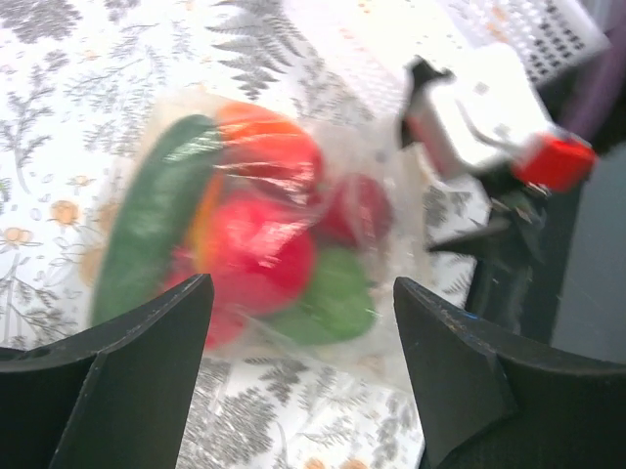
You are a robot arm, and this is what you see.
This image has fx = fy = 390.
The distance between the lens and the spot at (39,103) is three hundred sixteen millimetres.
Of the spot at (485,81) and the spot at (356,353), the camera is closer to the spot at (485,81).
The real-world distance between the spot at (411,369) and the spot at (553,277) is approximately four hundred forty millimetres.
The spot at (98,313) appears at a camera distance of two hundred twenty-three millimetres.
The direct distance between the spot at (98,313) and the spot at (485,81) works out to two hundred thirty-three millimetres.
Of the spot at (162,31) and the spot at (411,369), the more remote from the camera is the spot at (162,31).
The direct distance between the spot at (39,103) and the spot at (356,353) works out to three hundred fifty-five millimetres.
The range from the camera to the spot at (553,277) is four hundred seventy-one millimetres.
